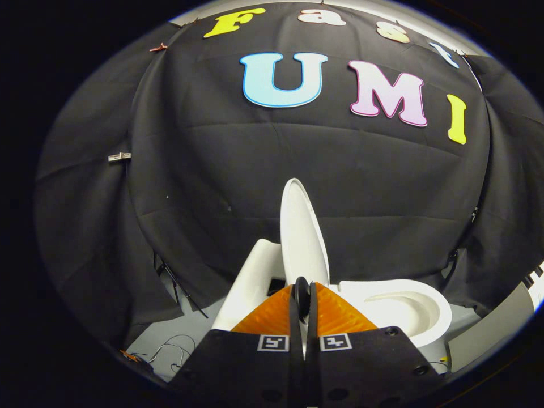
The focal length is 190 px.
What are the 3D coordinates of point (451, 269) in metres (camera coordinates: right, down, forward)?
(1.180, 0.508, 0.728)

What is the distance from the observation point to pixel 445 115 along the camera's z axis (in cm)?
47.3

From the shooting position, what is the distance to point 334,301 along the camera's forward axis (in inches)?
3.89

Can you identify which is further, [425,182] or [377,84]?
[425,182]

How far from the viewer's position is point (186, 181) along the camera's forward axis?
0.709 m

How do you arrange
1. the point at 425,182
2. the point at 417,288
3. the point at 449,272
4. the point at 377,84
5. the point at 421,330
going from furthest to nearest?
the point at 449,272 > the point at 425,182 > the point at 377,84 > the point at 417,288 > the point at 421,330

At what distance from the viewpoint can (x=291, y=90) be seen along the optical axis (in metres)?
0.559

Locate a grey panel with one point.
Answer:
[496,329]

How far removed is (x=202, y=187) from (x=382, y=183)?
2.379 feet

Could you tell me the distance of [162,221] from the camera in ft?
2.556

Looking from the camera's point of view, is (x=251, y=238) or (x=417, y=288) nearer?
(x=417, y=288)

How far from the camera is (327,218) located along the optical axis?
2.351 ft

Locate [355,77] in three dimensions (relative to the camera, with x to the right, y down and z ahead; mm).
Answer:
(286, -576, 507)

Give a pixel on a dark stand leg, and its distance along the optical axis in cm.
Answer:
[182,288], 89.3 cm

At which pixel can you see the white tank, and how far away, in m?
(252, 280), 0.368 m

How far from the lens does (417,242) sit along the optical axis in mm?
717

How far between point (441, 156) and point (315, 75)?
2.270ft

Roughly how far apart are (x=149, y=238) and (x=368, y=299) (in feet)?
3.322

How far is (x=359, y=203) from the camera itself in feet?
2.256

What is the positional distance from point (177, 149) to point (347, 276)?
1037 mm
